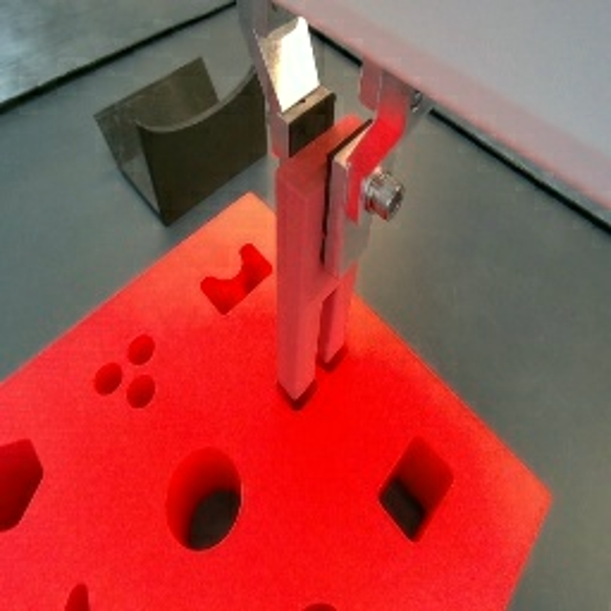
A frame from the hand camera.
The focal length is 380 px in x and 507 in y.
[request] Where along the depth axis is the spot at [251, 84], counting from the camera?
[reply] around 322 mm
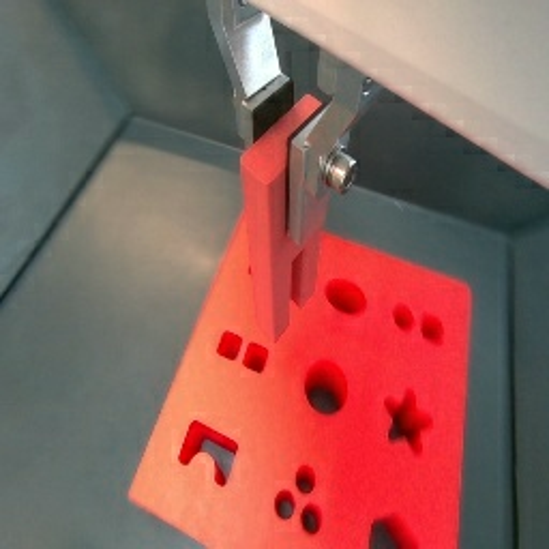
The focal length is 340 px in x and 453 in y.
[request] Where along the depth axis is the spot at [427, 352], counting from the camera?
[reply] around 285 mm
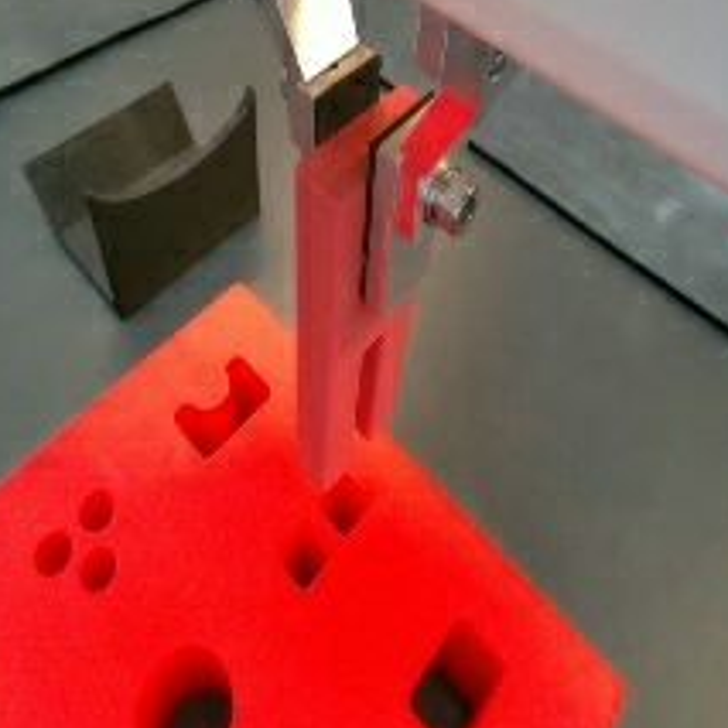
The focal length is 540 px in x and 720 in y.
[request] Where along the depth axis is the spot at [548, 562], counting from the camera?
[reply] around 286 mm
